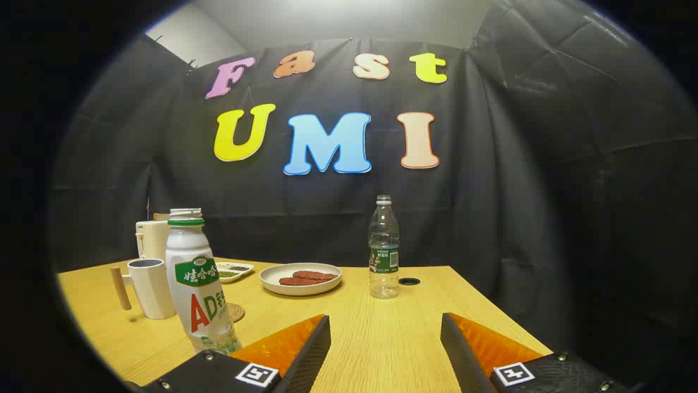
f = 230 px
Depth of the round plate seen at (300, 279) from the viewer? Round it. Roughly 51cm.
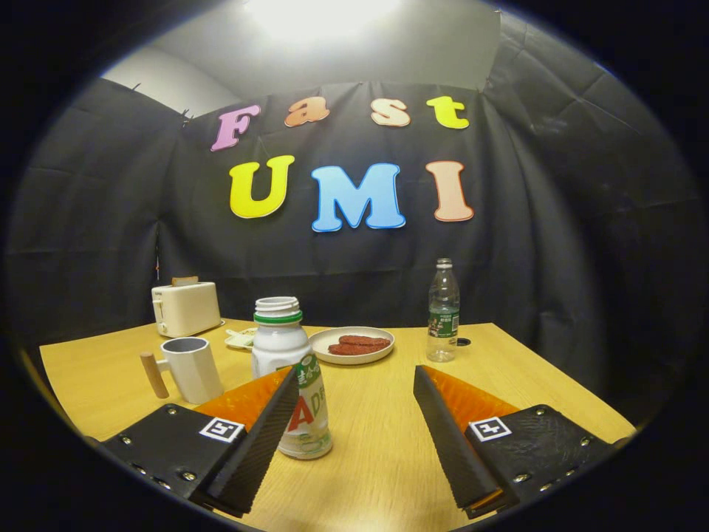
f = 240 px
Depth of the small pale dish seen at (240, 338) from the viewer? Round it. Roughly 60cm.
